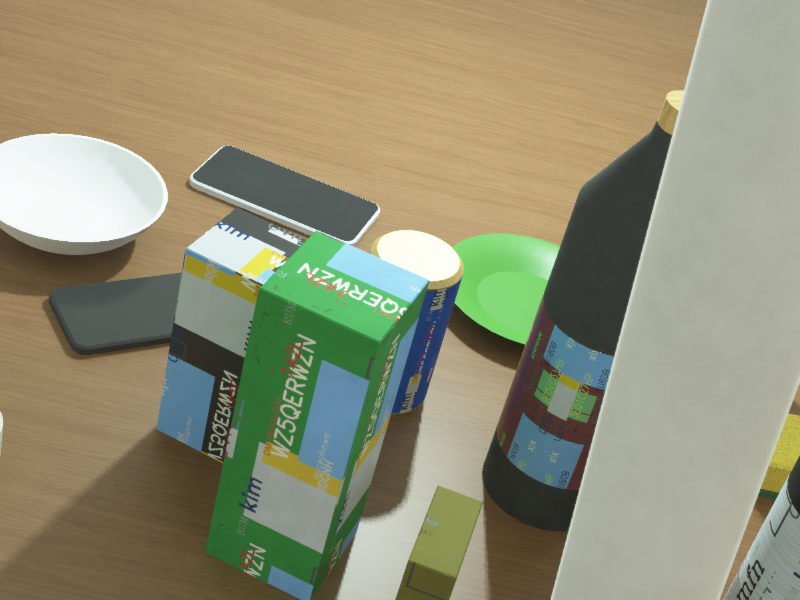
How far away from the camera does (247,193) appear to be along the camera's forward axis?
3.936 feet

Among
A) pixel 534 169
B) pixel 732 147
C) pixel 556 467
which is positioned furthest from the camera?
pixel 534 169

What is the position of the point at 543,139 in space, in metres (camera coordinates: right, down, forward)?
(0.142, -0.158, 1.407)

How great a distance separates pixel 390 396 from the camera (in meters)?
0.840

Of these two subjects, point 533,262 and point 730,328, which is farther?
point 533,262

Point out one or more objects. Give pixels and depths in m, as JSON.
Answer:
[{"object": "box", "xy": [312, 411], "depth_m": 0.791}]

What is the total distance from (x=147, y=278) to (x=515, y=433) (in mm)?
316

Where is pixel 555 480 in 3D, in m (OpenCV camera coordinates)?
(0.103, 0.119, 0.941)

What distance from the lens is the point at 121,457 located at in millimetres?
934

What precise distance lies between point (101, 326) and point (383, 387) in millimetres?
297

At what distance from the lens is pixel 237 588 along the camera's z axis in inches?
34.18

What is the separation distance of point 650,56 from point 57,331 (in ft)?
2.804

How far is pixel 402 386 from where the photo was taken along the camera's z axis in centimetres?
100.7

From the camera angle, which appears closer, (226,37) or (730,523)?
(730,523)

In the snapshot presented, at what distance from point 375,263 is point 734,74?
0.407 m

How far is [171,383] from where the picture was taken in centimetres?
93.4

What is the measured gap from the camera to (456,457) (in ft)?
3.303

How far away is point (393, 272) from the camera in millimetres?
802
